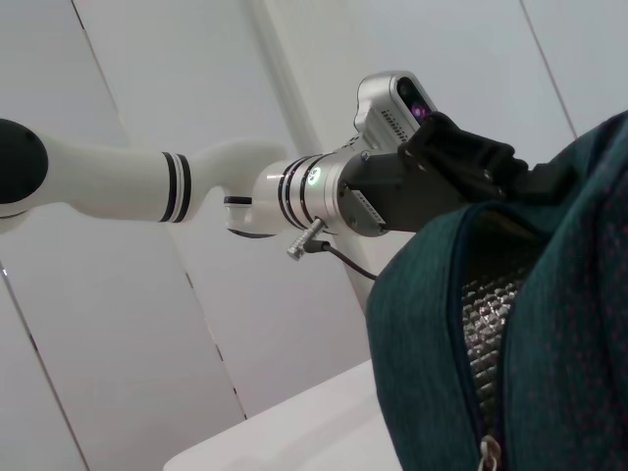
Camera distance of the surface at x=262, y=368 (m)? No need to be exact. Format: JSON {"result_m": 1.5}
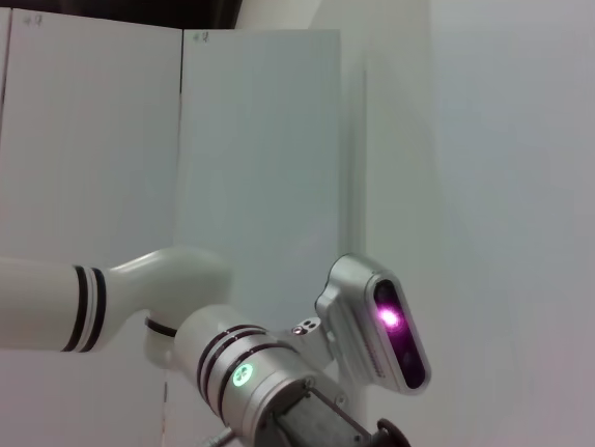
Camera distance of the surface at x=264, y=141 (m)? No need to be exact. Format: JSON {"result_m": 1.4}
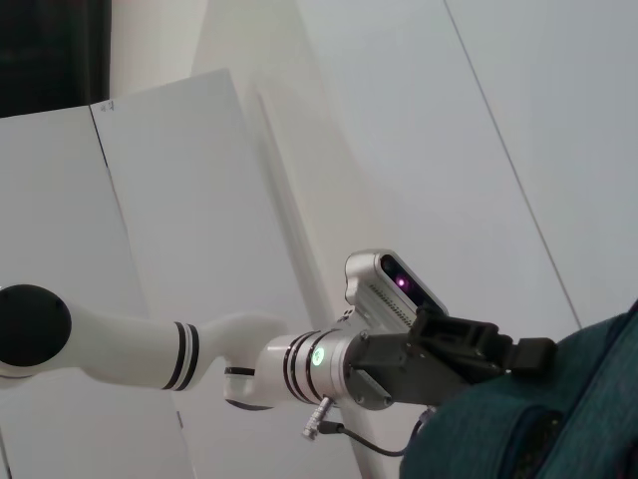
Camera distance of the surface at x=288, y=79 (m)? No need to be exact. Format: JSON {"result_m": 1.3}
